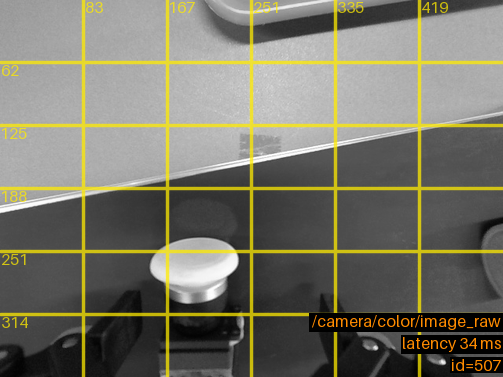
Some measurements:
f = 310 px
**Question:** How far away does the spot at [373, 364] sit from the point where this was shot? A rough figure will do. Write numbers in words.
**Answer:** Nine centimetres

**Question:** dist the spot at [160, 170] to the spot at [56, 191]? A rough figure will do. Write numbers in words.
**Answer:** Eight centimetres

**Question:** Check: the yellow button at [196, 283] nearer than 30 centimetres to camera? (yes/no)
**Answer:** Yes

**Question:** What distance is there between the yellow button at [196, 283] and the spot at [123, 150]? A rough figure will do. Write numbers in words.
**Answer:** Thirteen centimetres

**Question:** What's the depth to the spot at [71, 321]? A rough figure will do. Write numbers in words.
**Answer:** Sixteen centimetres

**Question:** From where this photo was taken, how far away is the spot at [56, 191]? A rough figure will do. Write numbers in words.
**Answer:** Twenty-two centimetres

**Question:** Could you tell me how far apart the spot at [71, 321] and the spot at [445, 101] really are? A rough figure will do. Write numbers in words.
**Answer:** Twenty-seven centimetres

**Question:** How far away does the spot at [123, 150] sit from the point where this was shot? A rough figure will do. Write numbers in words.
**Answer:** Twenty-one centimetres

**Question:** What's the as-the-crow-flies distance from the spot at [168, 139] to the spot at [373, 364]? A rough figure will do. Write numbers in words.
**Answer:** Eighteen centimetres

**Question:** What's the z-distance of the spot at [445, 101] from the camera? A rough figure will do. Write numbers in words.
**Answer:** Twenty-two centimetres

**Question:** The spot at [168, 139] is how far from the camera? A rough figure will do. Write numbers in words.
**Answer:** Twenty-one centimetres

